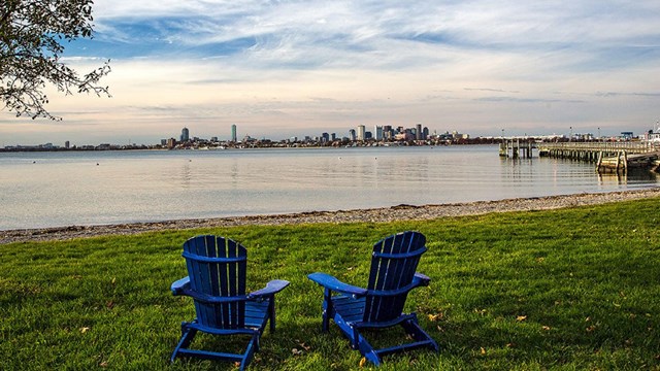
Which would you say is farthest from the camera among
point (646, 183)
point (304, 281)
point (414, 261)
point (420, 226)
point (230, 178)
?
point (230, 178)

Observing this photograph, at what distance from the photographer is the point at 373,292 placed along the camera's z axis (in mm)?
5691

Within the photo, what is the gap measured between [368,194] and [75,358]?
38412 millimetres

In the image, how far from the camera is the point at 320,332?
6.46 m

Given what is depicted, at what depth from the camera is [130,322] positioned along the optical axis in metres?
6.82

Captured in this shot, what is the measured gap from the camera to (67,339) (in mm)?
6176

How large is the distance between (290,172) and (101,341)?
7062 cm

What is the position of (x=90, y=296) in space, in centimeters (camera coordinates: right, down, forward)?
(-341, 158, 803)

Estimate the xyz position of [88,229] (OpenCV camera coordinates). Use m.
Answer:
(-9.49, 1.72, 22.19)

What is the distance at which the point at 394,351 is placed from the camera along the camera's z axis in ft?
19.0

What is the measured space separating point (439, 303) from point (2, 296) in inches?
239

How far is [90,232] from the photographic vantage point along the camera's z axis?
20.3 m

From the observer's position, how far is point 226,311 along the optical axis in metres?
5.64

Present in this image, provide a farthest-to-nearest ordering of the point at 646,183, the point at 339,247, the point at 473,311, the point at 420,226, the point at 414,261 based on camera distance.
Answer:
the point at 646,183 > the point at 420,226 > the point at 339,247 > the point at 473,311 > the point at 414,261

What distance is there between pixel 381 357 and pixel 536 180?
171 feet

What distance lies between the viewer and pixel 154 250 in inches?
490

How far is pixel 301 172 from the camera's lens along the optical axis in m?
76.2

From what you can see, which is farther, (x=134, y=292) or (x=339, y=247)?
(x=339, y=247)

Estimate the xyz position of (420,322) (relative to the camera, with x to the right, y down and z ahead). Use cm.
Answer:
(108, 164, 679)

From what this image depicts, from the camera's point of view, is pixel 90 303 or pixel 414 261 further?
pixel 90 303

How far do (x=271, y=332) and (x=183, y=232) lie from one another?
10.8 m

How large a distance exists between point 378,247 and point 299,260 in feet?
17.5

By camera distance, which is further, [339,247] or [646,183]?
[646,183]
